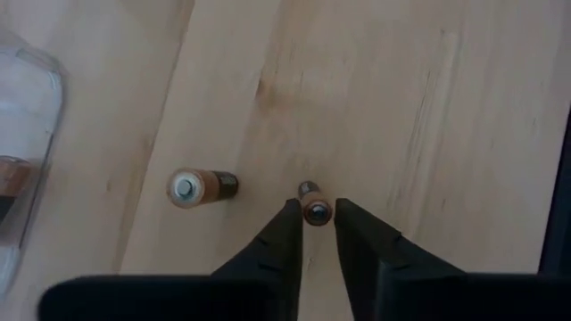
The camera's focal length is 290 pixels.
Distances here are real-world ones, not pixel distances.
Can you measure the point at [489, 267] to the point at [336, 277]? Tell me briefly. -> Best guess: 71 millimeters.
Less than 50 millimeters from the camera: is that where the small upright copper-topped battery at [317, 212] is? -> No.
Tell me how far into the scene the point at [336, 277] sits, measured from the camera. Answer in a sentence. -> It's about 139 millimeters away.
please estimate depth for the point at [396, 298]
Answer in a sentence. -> The camera is 56 millimeters from the point at [396, 298].
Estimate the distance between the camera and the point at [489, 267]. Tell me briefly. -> Somewhere near 134 millimeters.
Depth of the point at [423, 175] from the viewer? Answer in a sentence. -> It's about 139 millimeters away.
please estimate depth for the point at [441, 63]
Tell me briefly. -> 142 millimeters or so.
